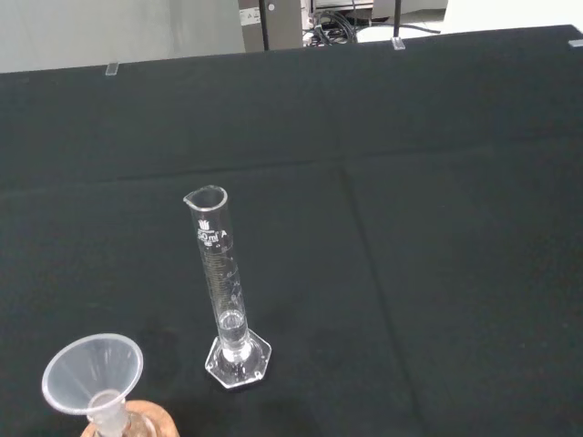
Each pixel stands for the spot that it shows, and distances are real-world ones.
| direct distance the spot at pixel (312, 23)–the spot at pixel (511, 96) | 188.4 centimeters |
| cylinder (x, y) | (224, 292) |
